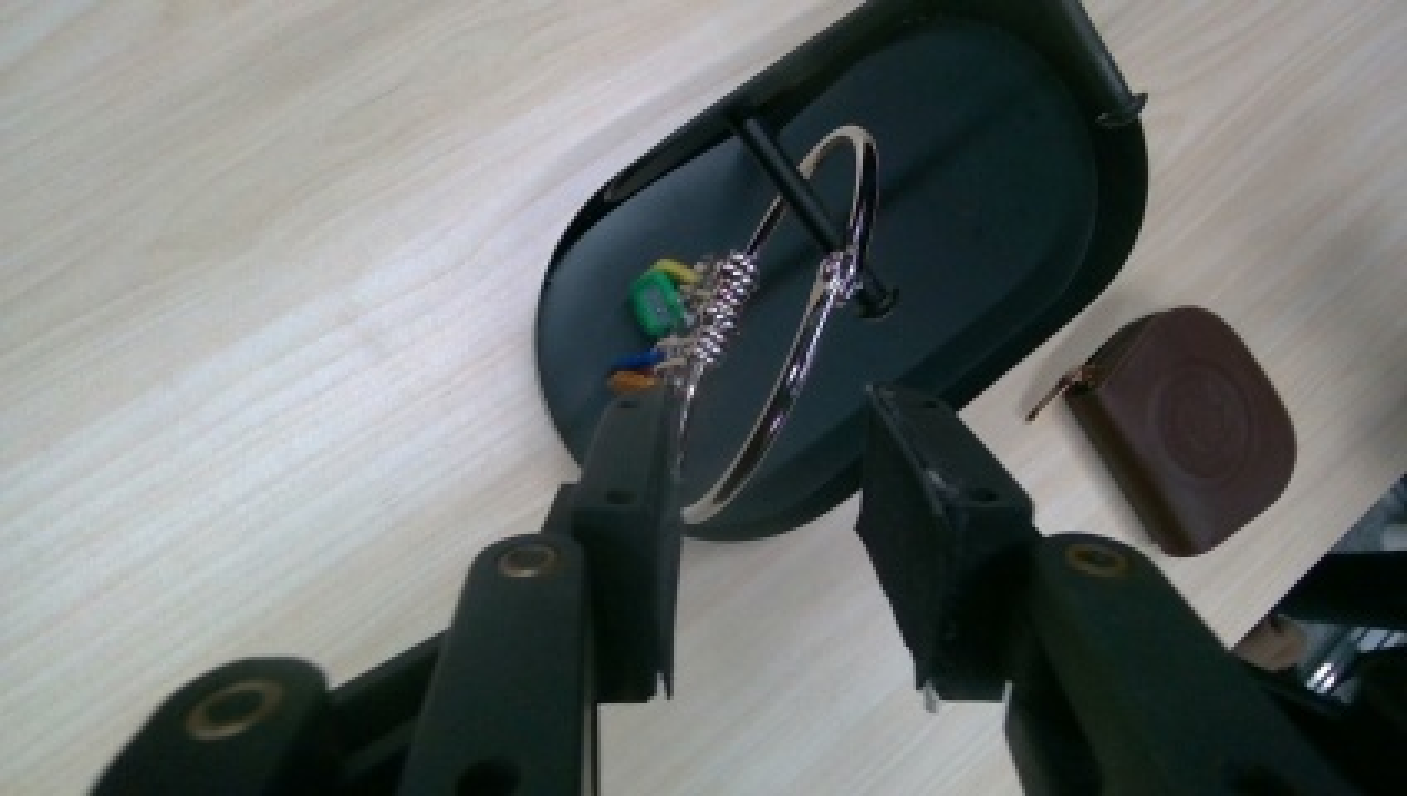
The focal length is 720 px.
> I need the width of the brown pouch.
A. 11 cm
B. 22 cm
A.
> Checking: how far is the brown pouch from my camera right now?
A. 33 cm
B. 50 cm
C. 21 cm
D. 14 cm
A.
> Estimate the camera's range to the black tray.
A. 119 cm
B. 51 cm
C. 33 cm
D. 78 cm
C.
